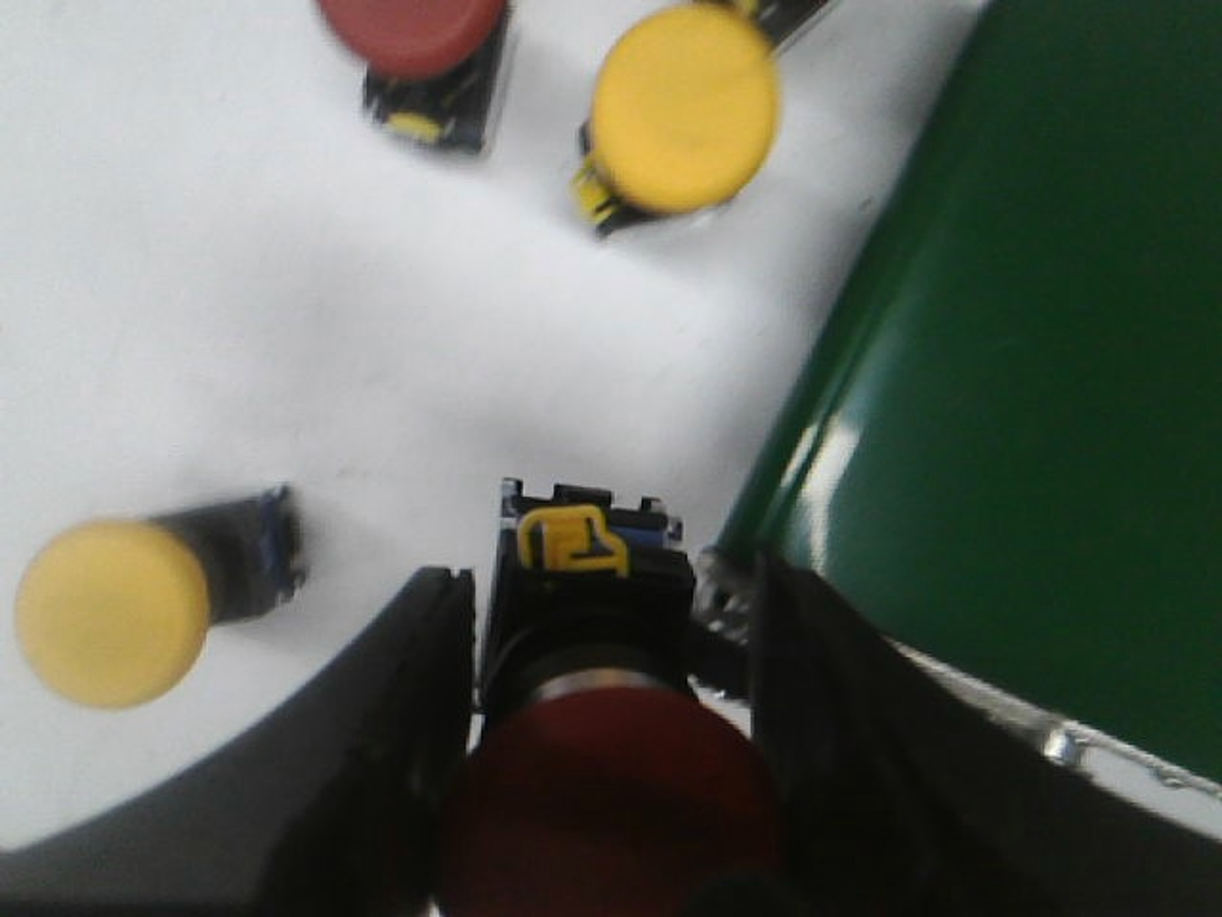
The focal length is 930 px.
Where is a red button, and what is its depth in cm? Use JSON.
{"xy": [413, 39], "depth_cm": 18.4}
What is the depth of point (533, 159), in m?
0.26
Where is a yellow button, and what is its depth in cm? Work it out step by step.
Position in the image: (111, 600)
Endpoints: (112, 522), (112, 705)
Size in pixels = 705 - 522 = 183 px
True size ≈ 3.7 cm
Distance = focal length · true size / size in pixels = 930 · 3.7 / 183 = 18.8 cm
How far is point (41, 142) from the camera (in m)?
0.26
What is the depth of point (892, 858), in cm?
7.6
